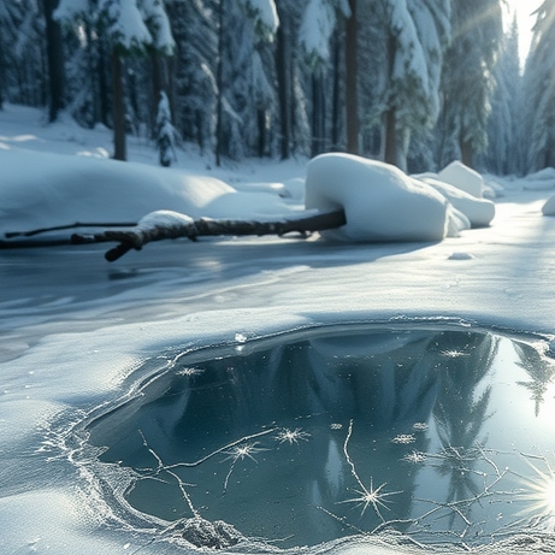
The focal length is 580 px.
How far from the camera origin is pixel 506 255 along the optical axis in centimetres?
620

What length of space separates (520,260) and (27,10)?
31.8 metres

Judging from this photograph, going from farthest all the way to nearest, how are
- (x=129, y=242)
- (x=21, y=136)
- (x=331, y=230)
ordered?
1. (x=21, y=136)
2. (x=331, y=230)
3. (x=129, y=242)

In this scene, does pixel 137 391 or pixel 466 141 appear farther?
pixel 466 141

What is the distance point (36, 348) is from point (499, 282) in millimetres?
3318

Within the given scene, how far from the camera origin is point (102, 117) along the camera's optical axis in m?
27.7

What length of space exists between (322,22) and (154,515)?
11.8 meters

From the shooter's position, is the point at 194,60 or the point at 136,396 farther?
the point at 194,60

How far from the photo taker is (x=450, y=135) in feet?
76.3

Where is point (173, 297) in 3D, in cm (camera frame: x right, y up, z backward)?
(-75, -21, -482)

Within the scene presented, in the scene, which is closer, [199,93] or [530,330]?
[530,330]

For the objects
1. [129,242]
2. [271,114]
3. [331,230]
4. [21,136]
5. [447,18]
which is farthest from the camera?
[271,114]

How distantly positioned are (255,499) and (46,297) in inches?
151

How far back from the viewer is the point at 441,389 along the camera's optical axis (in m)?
2.53

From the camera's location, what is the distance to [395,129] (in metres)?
13.6

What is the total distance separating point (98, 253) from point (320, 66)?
6.94 metres

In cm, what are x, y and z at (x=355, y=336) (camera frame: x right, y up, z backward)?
(48, -36, -339)

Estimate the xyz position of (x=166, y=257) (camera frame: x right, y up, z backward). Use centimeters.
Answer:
(-122, 16, -749)

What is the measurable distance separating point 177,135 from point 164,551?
22722 millimetres

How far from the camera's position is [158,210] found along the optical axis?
8.79 meters

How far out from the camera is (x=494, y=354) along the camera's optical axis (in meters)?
2.90

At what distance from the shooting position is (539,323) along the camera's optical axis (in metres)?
3.23

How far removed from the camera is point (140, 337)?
3.52m
